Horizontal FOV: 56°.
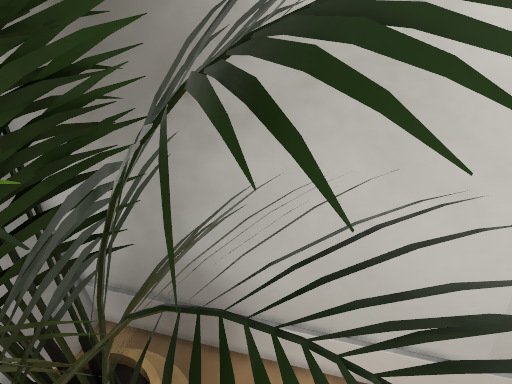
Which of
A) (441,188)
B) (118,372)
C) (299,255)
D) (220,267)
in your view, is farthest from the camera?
(220,267)

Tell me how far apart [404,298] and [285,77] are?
1.477 feet

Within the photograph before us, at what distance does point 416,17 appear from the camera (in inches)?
6.92

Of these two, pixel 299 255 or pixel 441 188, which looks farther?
pixel 299 255

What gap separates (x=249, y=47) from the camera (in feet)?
0.79

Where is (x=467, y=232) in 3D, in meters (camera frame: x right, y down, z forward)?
(0.141, 0.027, 0.322)

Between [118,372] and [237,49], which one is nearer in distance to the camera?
[237,49]

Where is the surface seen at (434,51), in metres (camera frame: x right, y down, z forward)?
(0.055, -0.043, 0.149)

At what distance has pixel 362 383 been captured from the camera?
3.621 ft

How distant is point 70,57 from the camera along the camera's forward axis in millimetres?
341

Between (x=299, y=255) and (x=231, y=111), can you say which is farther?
(x=299, y=255)

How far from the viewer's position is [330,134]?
0.71 m

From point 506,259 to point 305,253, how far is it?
1.092ft

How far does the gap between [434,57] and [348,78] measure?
2.8 cm

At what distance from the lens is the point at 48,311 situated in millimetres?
324

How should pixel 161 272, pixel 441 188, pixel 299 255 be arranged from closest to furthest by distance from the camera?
pixel 161 272 → pixel 441 188 → pixel 299 255

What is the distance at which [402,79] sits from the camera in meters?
0.62

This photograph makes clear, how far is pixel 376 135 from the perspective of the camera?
2.260 ft

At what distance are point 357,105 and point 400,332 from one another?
0.52 meters

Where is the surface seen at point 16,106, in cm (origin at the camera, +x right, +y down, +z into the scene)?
(-14.5, -5.2, 29.2)

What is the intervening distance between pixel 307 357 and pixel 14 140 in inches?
9.06

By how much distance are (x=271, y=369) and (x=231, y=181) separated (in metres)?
0.55

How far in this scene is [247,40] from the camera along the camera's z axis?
271mm
